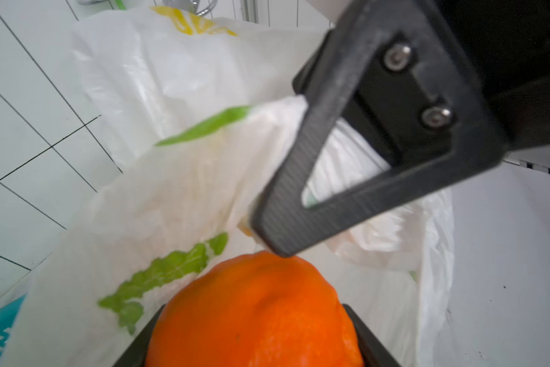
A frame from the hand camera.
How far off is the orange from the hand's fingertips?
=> ~1.5 inches
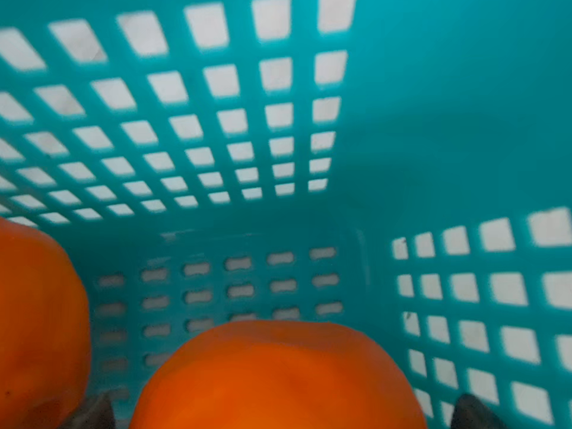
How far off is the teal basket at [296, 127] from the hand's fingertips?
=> ~2.5 inches
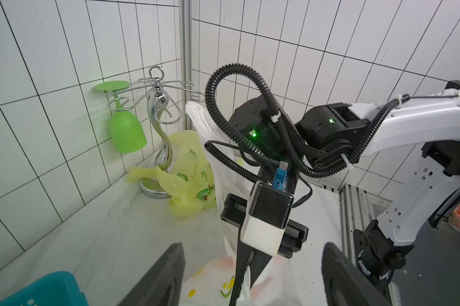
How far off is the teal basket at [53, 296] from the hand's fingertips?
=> ~17.0 inches
